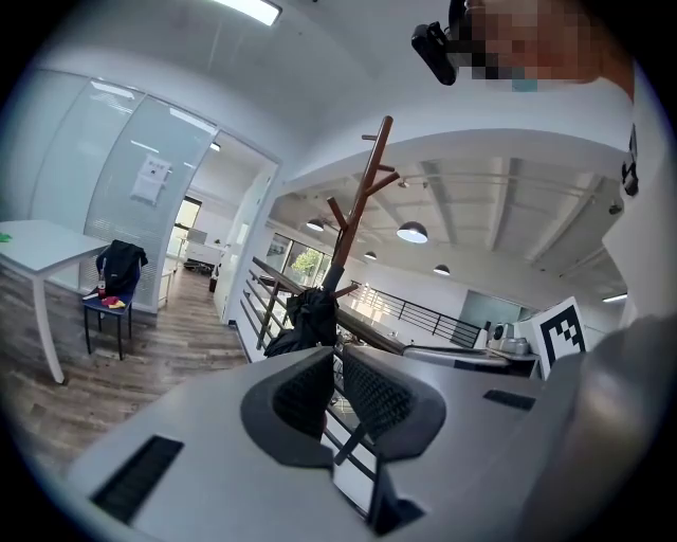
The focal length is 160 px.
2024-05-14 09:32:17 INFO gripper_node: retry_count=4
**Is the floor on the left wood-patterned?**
Yes, the floor there has a wood-plank pattern.

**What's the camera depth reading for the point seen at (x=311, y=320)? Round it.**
0.3 metres

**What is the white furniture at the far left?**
A white table.

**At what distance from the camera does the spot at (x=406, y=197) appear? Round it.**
3.4 metres

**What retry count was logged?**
The logged retry count was 4.

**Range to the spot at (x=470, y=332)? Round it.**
4.2 metres

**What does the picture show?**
A fisheye view past a gripper's jaws shows a bright indoor space with furniture, railings, glass panels and a partly visible person whose face is pixelated.

